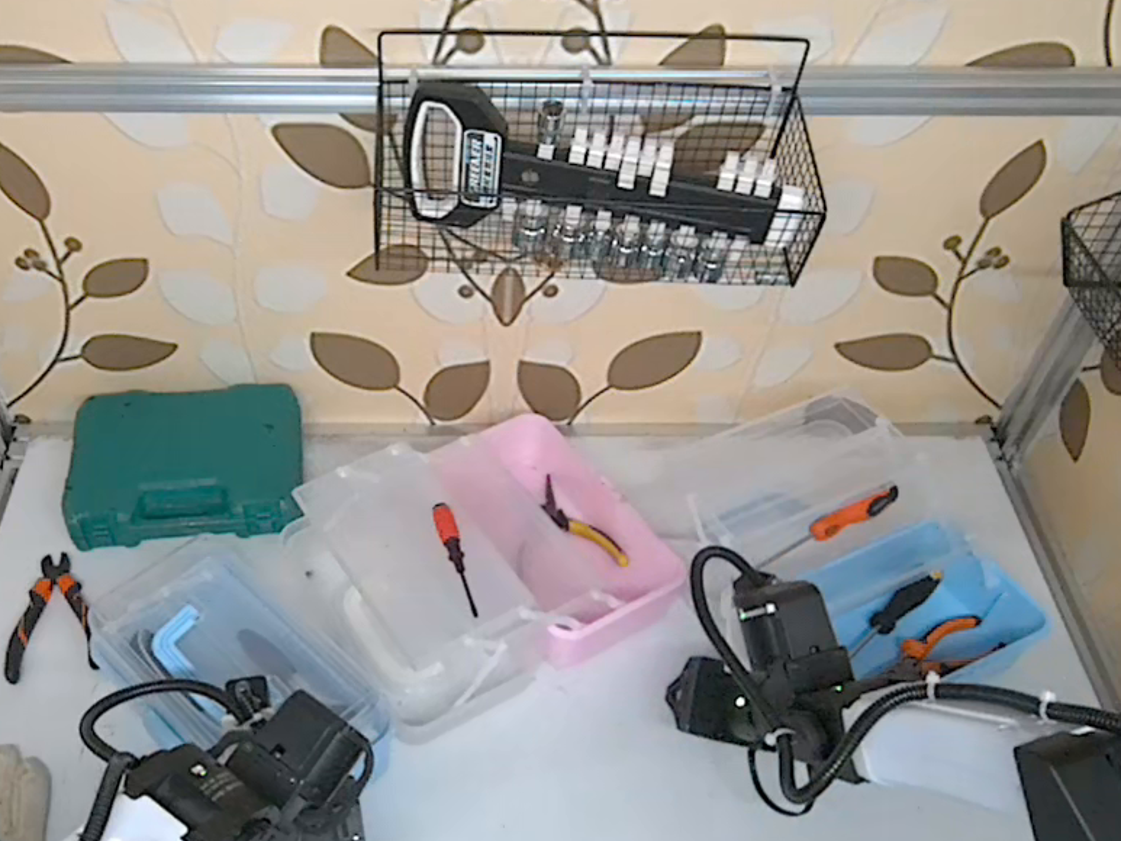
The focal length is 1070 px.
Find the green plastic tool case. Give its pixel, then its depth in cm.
(151, 464), 115.8 cm
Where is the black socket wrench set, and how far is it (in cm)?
(583, 206), 88.2 cm
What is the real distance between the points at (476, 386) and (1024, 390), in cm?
61.4
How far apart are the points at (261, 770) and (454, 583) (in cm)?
33.8
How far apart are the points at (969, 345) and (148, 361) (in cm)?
90.6
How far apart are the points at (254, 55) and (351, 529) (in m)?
0.440
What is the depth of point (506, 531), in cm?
107.8
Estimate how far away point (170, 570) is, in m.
0.969
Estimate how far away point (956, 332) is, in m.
1.161
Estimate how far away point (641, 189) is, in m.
0.838
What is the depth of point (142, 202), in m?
1.040
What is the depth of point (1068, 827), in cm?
50.0
